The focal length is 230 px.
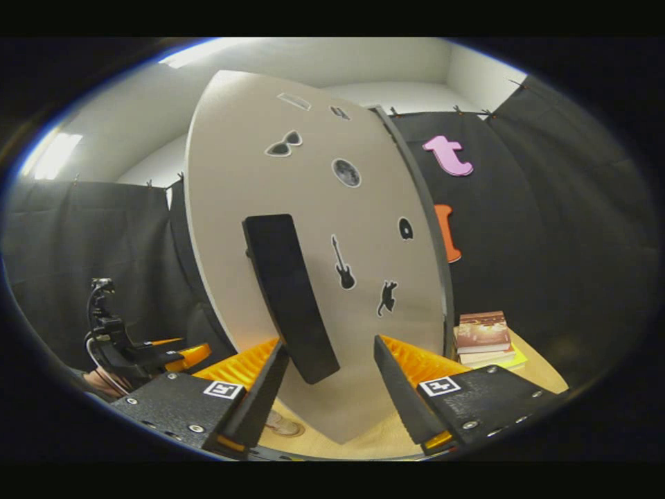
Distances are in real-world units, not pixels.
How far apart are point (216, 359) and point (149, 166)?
175.8 cm

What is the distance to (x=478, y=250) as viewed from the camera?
2.665 feet

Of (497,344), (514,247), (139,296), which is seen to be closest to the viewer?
(497,344)

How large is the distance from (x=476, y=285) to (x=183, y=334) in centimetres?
165.3

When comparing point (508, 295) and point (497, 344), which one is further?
point (508, 295)

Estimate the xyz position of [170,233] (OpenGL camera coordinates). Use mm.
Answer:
(-1027, 121, -1120)

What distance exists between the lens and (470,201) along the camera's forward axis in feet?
2.71

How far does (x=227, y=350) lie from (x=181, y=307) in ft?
1.35

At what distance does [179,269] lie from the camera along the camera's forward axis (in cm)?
109.4

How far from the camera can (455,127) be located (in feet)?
2.74

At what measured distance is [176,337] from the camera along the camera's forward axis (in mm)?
1065

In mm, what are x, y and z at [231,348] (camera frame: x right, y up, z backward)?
(-587, -648, -1064)

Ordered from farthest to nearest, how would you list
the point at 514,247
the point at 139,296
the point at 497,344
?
the point at 139,296 > the point at 514,247 > the point at 497,344

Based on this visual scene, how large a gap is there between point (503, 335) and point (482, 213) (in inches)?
24.33

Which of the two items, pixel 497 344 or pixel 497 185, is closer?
pixel 497 344

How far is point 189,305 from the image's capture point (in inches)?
42.35

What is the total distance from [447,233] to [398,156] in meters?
0.60

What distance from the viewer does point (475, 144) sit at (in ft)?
2.66

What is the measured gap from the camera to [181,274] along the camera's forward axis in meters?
1.09

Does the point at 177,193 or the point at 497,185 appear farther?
the point at 177,193

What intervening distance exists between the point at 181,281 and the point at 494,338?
1500 millimetres

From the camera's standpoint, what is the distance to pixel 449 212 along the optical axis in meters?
0.84

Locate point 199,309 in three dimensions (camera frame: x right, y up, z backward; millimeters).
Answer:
(-779, -394, -1077)
